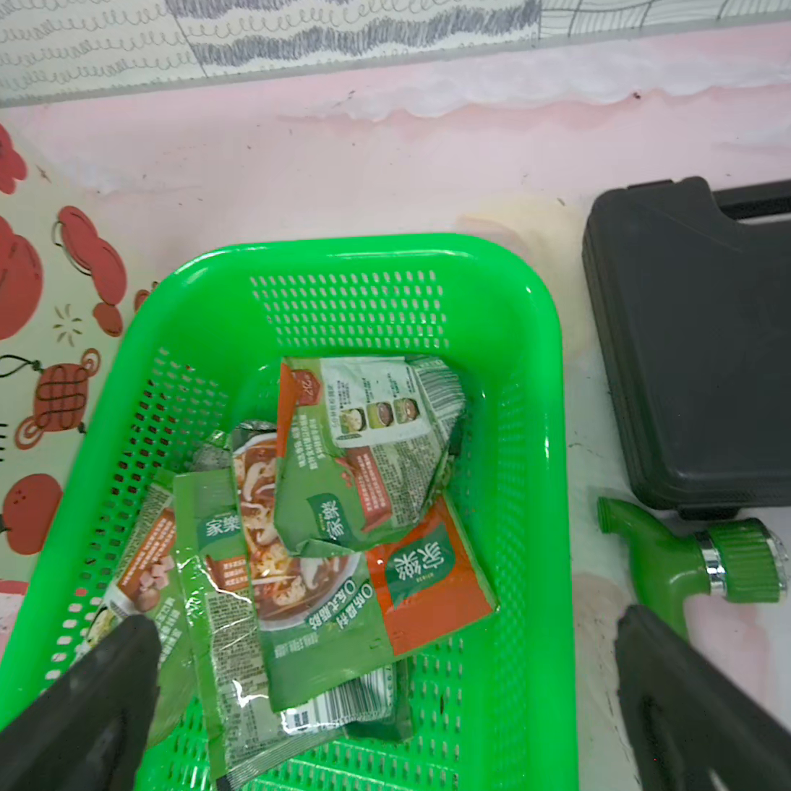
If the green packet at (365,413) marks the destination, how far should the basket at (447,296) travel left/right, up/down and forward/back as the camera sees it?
2.1 in left / 2.8 in down / 0.1 in back

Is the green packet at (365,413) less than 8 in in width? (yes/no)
yes

